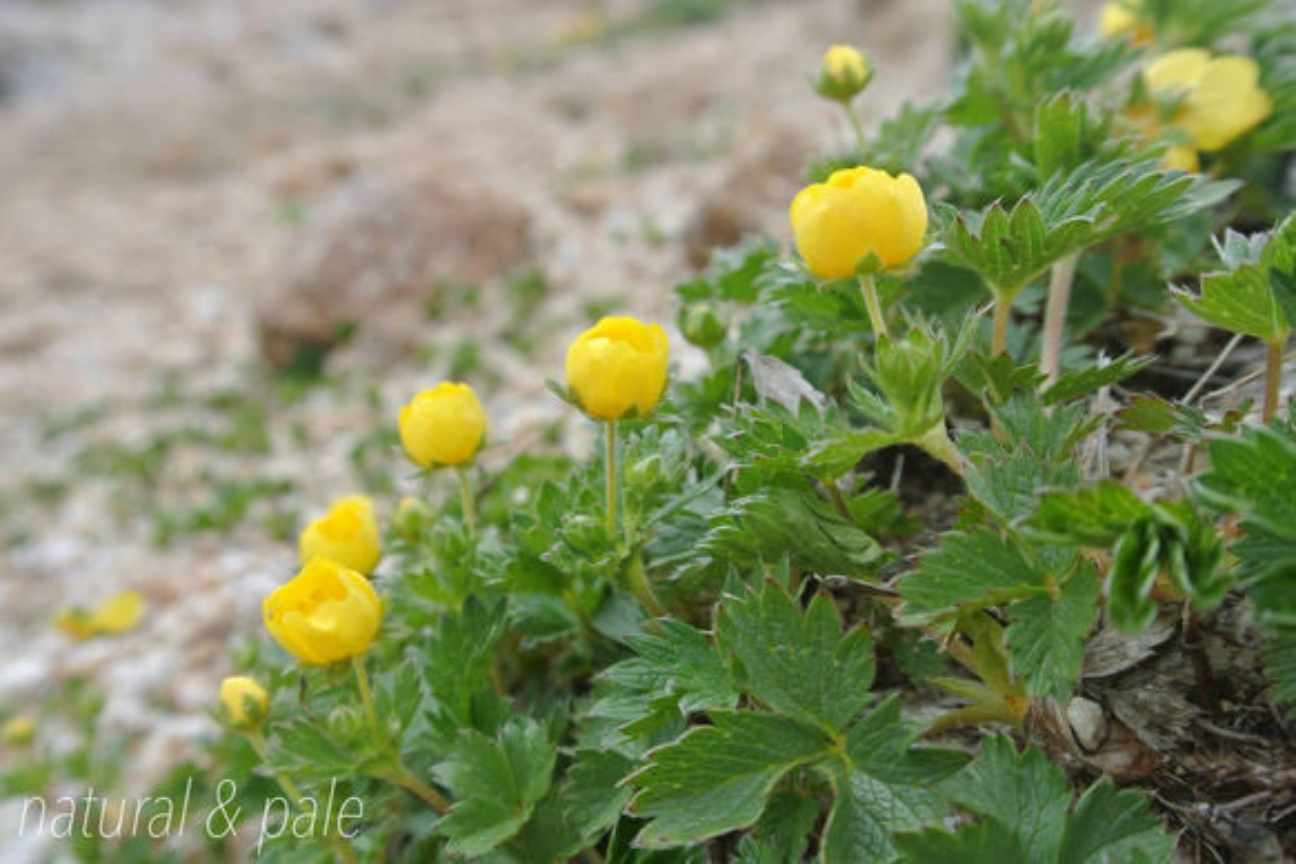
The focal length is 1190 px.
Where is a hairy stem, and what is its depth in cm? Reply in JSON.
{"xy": [1057, 316], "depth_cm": 19.0}
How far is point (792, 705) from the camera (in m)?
0.15
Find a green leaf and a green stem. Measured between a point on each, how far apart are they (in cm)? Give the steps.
Green leaf: pixel (1072, 218), depth ≈ 15.8 cm
Green stem: pixel (396, 765), depth ≈ 18.3 cm
Offset in the image plane ≈ 12.3 cm
Depth offset = 18.3 - 15.8 = 2.5 cm
Straight-line distance = √(offset in the image plane² + depth offset²) = √(12.3² + 2.5²) = 12.6 cm
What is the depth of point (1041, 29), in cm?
21.5
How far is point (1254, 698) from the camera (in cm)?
15.8
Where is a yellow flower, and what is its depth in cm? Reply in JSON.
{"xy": [859, 220], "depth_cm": 15.7}
